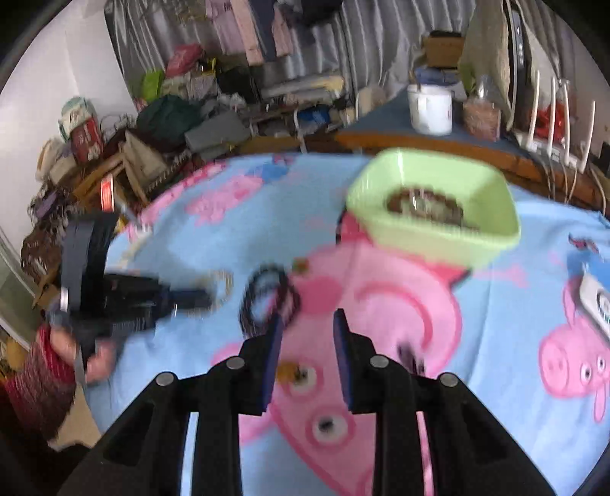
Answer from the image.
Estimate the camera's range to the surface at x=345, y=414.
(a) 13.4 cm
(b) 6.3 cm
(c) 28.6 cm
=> (a) 13.4 cm
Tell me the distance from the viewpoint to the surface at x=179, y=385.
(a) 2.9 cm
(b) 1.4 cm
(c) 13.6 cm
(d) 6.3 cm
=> (d) 6.3 cm
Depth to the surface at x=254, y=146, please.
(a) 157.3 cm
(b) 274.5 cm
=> (a) 157.3 cm
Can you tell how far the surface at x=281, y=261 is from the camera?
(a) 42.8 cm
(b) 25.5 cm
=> (b) 25.5 cm
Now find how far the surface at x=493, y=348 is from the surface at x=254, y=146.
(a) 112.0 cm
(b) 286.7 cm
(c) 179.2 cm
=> (c) 179.2 cm
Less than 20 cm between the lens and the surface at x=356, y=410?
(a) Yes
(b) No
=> (a) Yes
